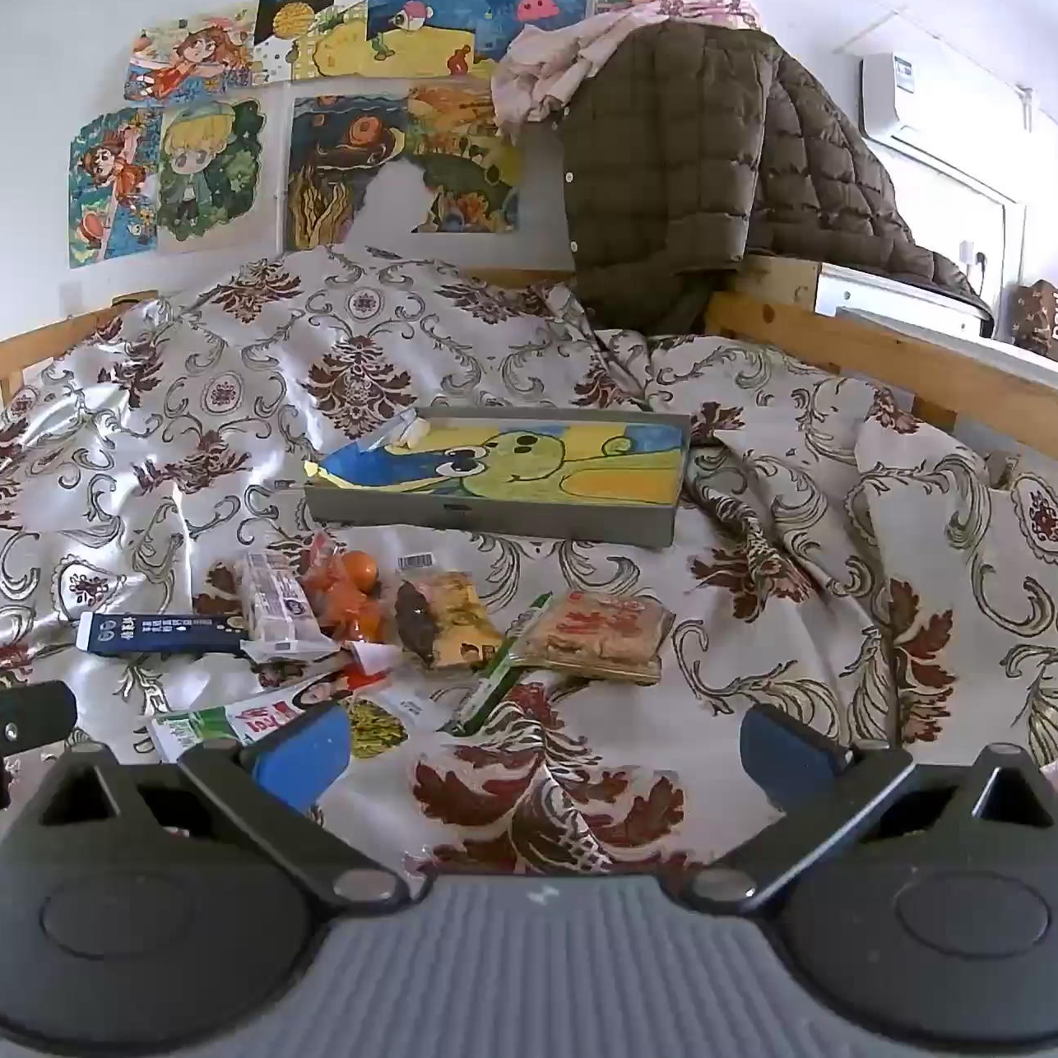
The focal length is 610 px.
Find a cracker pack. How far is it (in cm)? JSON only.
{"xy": [596, 639], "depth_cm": 36.3}
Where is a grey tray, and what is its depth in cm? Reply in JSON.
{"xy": [489, 516], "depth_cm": 52.1}
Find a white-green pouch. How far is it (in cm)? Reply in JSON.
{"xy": [243, 721], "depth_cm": 30.8}
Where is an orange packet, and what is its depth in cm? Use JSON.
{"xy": [350, 594], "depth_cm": 42.4}
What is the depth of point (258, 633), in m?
0.343
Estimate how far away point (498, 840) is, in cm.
24.8
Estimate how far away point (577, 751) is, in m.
0.314
